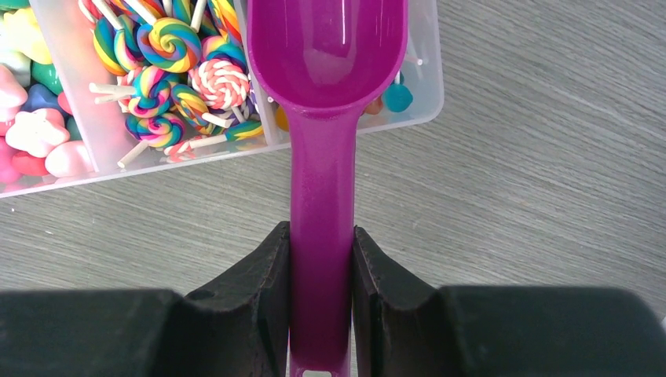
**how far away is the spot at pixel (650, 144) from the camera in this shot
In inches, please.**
8.4in

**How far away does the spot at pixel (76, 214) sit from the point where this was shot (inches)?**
7.6in

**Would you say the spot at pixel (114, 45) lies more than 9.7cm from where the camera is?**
yes

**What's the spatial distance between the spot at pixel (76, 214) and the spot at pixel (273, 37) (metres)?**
0.164m

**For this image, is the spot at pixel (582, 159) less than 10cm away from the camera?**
no

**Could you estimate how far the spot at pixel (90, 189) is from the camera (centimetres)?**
19.1cm

